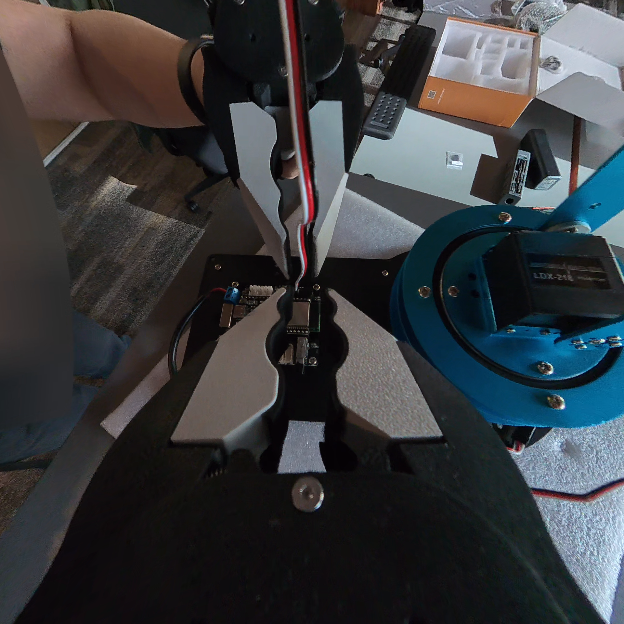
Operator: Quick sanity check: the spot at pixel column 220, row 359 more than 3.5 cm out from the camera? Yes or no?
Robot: yes
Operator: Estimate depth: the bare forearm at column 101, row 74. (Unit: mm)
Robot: approx. 237 mm
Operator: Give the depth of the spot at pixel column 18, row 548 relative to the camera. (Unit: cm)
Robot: approx. 16.3 cm
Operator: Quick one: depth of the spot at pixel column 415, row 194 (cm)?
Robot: approx. 26.4 cm
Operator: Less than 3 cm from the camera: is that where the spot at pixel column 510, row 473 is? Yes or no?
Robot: no
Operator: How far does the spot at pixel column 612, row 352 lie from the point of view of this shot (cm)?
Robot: approx. 12.2 cm
